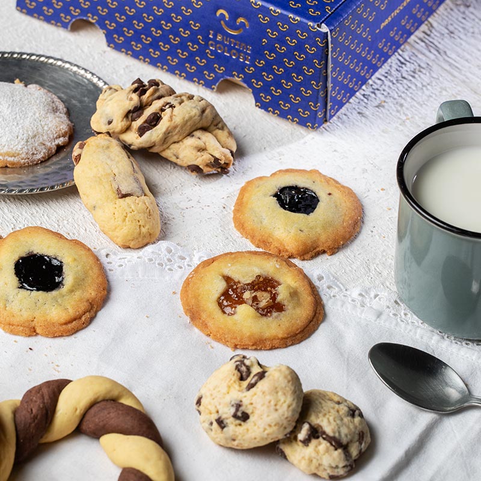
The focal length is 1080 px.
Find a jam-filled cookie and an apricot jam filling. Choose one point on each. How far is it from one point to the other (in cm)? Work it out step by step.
Jam-filled cookie: at (251, 300), depth: about 57.3 cm
Apricot jam filling: at (251, 296), depth: about 57.5 cm
Difference in the image plane: about 0.2 cm
Depth difference = 57.5 - 57.3 = 0.2 cm
Straight-line distance = sqrt(difference in the image plane^2 + depth difference^2) = sqrt(0.2^2 + 0.2^2) = 0.3 cm
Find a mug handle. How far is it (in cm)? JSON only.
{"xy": [453, 110], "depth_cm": 56.7}
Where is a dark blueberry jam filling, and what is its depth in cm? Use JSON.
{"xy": [39, 272], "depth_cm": 57.7}
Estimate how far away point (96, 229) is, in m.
0.62
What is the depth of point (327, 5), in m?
0.65
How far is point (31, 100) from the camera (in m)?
0.66
